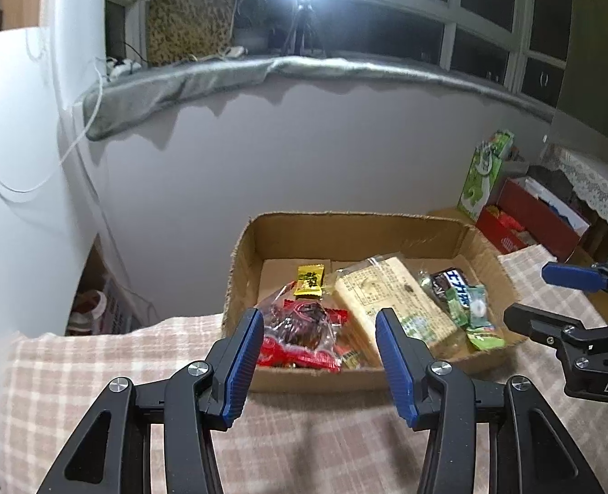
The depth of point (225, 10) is 79.5 cm.
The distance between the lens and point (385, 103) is 57.8 cm.
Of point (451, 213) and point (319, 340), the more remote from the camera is point (451, 213).
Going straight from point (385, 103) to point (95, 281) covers 86.9 cm.
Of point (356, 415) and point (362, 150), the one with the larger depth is point (362, 150).
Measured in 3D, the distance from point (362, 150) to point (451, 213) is 43.7 cm.
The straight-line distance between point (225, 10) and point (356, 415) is 129.2 cm.
